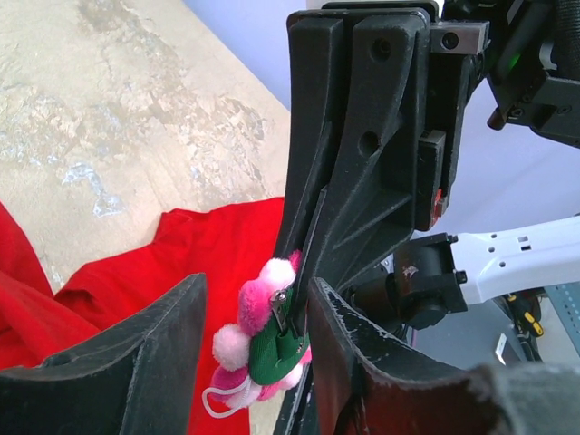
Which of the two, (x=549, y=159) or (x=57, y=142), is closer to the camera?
(x=57, y=142)

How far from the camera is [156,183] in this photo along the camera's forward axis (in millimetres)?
396

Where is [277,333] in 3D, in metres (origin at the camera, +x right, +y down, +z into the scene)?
(-0.005, 0.046, 0.155)

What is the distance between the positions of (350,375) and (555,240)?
15.56 inches

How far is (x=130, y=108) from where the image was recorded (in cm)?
41.4

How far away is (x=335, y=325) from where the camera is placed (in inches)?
3.71

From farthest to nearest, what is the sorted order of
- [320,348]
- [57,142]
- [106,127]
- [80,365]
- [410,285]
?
[410,285] > [106,127] > [57,142] > [320,348] > [80,365]

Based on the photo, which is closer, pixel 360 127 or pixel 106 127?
pixel 360 127

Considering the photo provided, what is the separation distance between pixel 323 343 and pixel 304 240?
6.7 centimetres

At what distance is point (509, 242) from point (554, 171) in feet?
1.023

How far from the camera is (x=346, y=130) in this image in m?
0.156

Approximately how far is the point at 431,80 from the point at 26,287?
24.8cm

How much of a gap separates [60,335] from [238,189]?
299 millimetres

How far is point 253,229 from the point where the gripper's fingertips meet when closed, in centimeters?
31.3

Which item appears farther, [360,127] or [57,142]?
[57,142]

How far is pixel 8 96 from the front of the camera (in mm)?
329

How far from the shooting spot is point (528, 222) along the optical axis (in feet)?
2.276

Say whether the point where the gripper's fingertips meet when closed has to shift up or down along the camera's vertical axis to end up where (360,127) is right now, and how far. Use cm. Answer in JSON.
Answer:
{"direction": "up", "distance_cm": 6.0}

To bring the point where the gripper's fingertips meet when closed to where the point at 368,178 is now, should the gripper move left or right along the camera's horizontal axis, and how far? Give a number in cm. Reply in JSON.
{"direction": "right", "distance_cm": 4.4}

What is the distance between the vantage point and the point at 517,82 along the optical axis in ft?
0.699

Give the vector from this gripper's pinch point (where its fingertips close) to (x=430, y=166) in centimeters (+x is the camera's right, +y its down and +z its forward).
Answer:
(7.4, -4.7, 2.6)

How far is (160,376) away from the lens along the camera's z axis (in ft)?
0.293

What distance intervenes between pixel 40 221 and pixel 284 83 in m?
0.455

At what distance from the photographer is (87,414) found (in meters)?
0.055

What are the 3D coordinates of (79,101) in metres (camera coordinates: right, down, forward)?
(-0.207, -0.114, 0.374)

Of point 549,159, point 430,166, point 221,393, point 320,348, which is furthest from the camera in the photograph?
point 549,159

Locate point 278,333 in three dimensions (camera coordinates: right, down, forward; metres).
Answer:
(-0.005, 0.046, 0.155)
